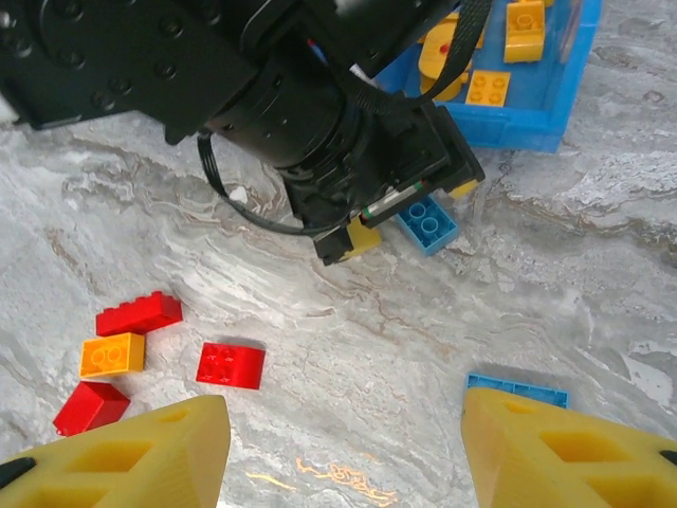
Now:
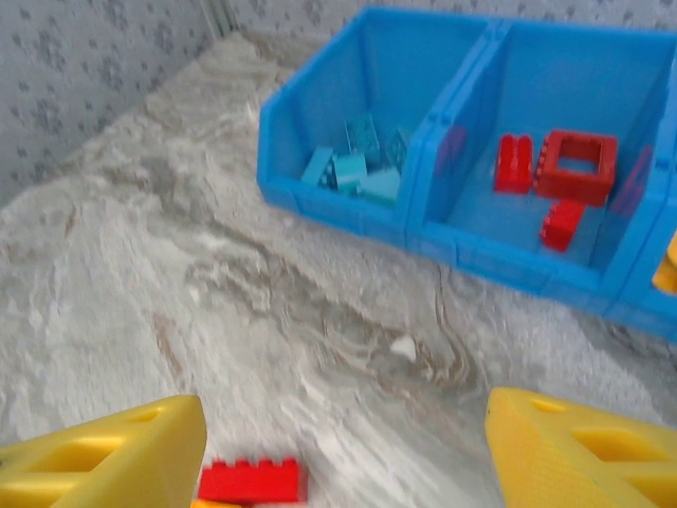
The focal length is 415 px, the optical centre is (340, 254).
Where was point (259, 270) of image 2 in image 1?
[120, 169]
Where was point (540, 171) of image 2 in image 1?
hidden
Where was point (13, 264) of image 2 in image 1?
out of view
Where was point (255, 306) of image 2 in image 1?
[122, 198]
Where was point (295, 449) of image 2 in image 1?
[169, 289]
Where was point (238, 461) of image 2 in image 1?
[121, 304]
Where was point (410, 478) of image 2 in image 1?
[250, 283]
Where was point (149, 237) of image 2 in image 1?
[23, 169]
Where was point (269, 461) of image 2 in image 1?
[142, 297]
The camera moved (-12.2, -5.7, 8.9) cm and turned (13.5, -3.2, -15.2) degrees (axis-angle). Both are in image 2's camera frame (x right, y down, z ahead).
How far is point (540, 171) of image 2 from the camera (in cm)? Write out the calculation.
Match in image 1: hidden, so can't triangulate
Estimated depth ≈ 38.4 cm
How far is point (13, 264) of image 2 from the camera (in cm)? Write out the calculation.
Match in image 1: out of view, so can't triangulate
Estimated depth ≈ 44.7 cm
